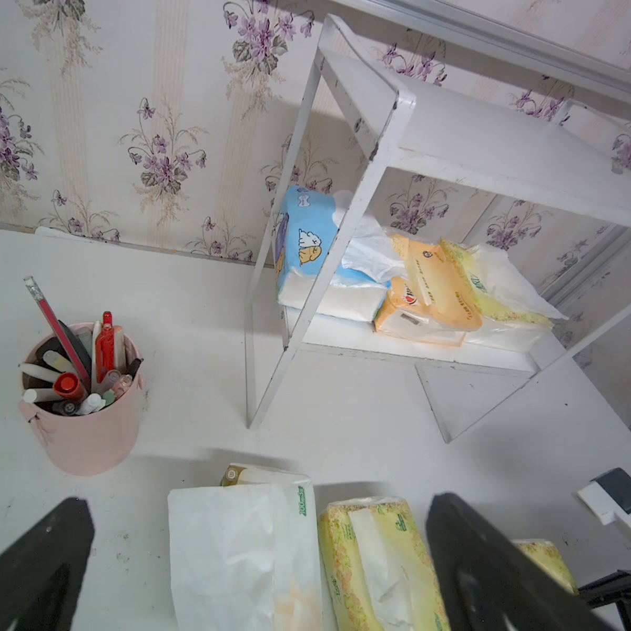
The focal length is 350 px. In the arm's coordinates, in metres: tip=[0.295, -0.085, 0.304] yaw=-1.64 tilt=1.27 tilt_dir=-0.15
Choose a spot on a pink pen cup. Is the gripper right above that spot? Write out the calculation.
Pink pen cup: pixel (91, 430)
Going straight down, the gripper lands: below the image
Gap right in the image ≈ -0.091 m
Gap up in the image ≈ 0.112 m
Image right, in the arm's axes = (cos(yaw), sin(yaw)) = (cos(-1.64), sin(-1.64)) = (-0.069, -0.998)
Image up, in the arm's axes = (-sin(yaw), cos(yaw)) = (0.998, -0.069)
Move = gap right * image right + gap up * image up = -0.091 * (-0.069, -0.998) + 0.112 * (0.998, -0.069) = (0.118, 0.083) m
Goal = tip + move = (0.295, -0.085) + (0.118, 0.083) = (0.413, -0.002) m
Distance to move = sqrt(0.118^2 + 0.083^2) = 0.144 m
Lined up (within 0.02 m)? 0.144 >= 0.02, so no
